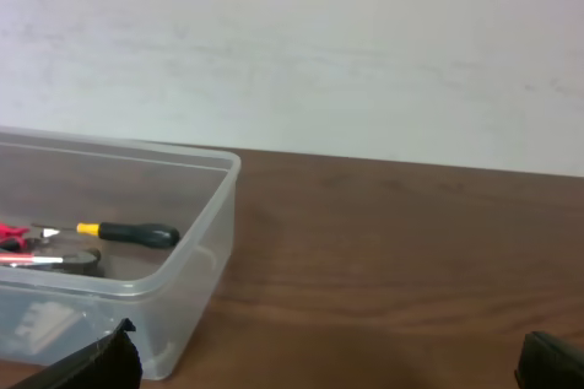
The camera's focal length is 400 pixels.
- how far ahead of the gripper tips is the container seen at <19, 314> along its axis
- That'd be 11.4 cm.
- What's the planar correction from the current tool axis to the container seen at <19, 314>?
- Go 18.0 cm to the left and 7.6 cm down.
